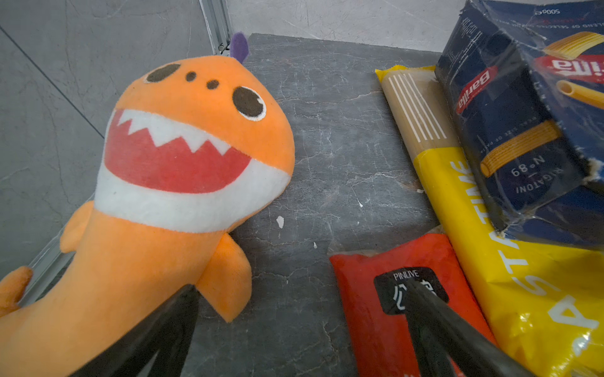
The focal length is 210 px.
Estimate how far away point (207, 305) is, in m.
0.143
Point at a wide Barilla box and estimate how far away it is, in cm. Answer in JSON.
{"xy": [521, 66], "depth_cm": 13.1}
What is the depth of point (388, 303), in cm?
11.9
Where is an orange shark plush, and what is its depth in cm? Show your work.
Location: (198, 164)
Opposite edges: (93, 201), (247, 301)
Apparent size = sqrt((247 - 93)^2 + (301 - 201)^2) = 184 px
Real size ≈ 9.6 cm
Depth = focal length * real size / apparent size = 210 * 9.6 / 184 = 11.0 cm
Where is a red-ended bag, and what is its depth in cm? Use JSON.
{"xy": [372, 278], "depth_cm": 12.8}
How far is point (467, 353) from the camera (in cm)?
6.4
